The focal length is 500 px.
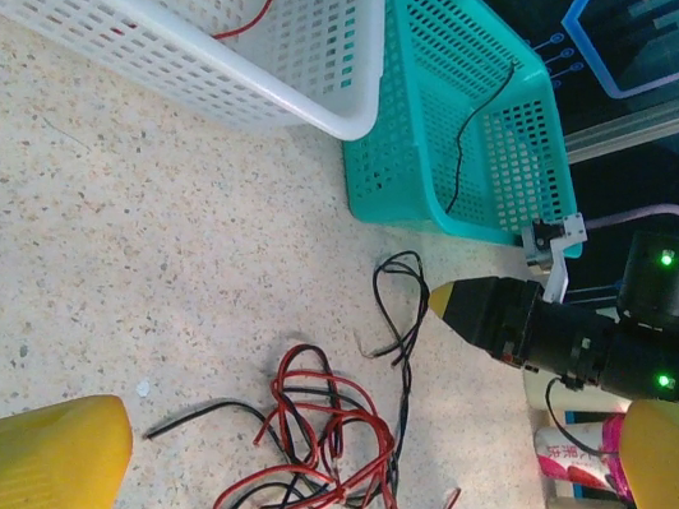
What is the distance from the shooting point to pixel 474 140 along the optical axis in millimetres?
656

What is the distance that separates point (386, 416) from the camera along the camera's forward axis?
429 millimetres

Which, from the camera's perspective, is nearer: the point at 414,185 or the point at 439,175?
the point at 414,185

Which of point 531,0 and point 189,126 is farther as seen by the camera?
point 531,0

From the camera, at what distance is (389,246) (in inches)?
18.92

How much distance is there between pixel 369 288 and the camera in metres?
0.446

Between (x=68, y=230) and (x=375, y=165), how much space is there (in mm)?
226

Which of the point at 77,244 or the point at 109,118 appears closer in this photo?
the point at 77,244

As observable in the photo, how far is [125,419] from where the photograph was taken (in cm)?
9.8

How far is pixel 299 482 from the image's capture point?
0.347m

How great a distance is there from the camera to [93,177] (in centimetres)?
28.5

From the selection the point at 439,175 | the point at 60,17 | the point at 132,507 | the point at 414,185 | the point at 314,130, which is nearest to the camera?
the point at 60,17

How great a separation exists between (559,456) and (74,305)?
0.575m

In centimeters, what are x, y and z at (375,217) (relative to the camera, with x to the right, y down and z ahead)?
(3.1, -3.2, 42.2)

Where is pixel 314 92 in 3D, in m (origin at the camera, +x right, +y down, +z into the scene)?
(-0.016, -0.108, 0.329)

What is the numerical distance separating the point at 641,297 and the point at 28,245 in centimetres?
37.6

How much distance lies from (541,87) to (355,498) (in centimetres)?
53.6

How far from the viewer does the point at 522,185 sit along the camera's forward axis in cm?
62.9

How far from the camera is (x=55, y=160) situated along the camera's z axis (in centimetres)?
27.3

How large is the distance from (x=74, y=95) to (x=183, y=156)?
0.230 ft

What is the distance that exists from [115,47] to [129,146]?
6.0 centimetres

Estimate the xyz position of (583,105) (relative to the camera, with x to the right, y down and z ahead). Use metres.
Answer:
(0.390, -0.238, 0.762)

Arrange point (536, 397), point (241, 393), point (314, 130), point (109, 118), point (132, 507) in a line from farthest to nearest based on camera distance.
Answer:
point (536, 397)
point (314, 130)
point (241, 393)
point (109, 118)
point (132, 507)
